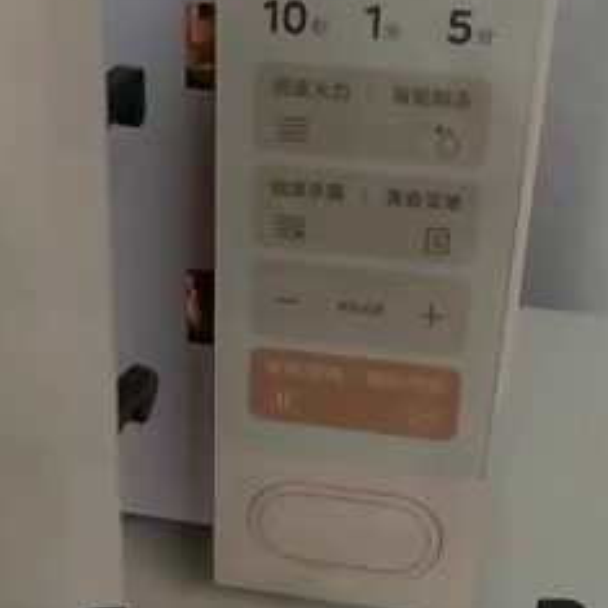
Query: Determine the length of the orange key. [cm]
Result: Around 5.8 cm, longest side.
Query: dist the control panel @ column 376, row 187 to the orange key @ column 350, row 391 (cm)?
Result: Close to 6.0 cm.
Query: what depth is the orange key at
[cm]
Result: Close to 28.5 cm.
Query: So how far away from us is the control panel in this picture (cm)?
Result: It's roughly 26.1 cm from the lens.
